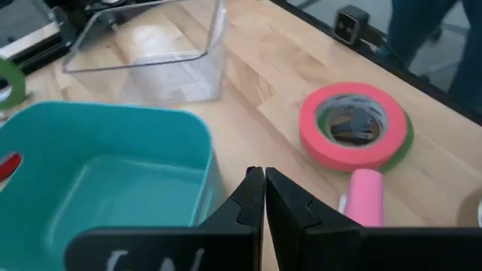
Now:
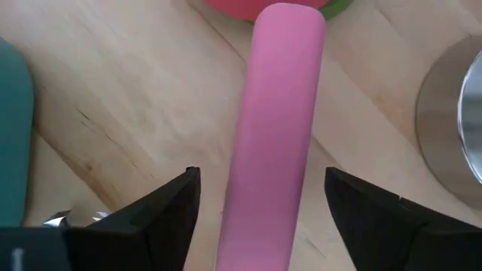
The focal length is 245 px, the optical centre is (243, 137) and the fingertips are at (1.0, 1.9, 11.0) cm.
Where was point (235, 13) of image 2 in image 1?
[336, 167]
